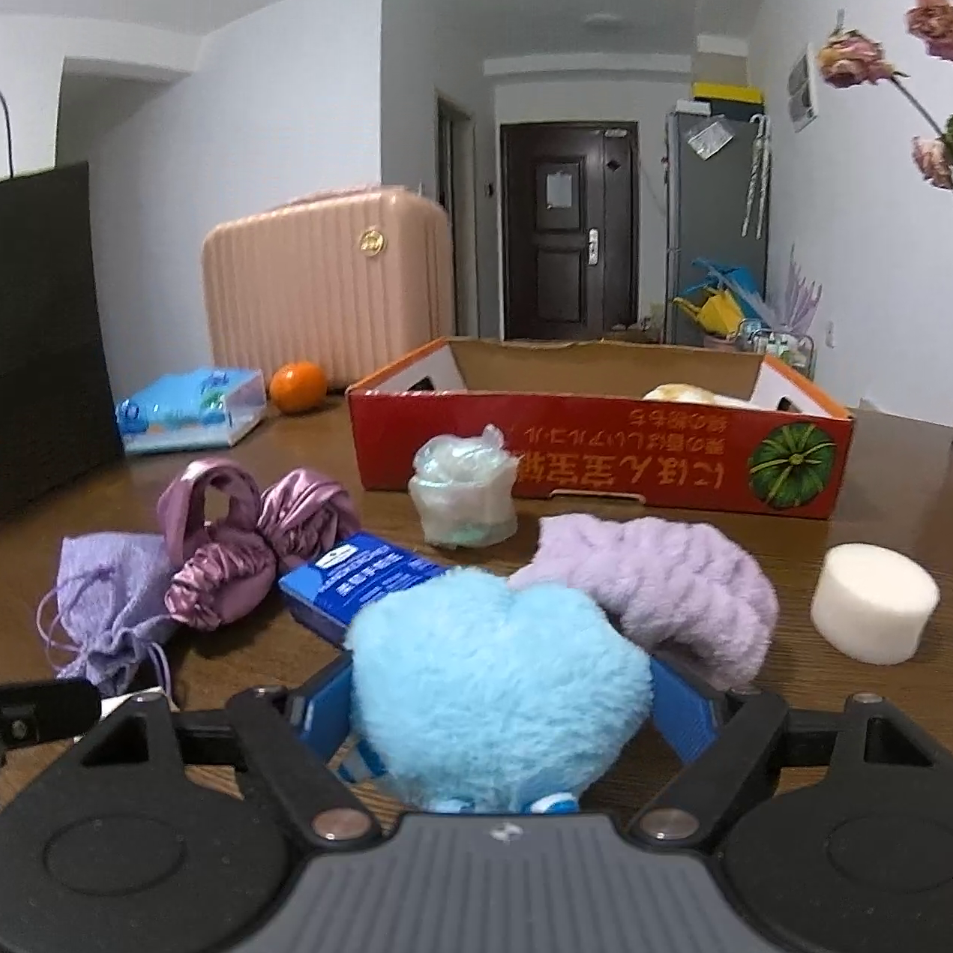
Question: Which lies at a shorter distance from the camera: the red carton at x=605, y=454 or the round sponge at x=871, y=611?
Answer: The nearer one is the round sponge.

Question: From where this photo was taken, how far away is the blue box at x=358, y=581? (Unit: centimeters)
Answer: The depth is 22.9 centimeters.

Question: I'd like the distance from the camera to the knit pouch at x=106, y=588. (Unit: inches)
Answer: Somewhere near 8.0 inches.

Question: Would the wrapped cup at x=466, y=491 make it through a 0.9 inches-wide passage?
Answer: No

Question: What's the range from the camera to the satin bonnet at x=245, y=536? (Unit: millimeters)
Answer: Close to 250 millimeters.

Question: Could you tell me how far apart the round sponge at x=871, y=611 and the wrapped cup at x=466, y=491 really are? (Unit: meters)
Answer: ~0.199 meters

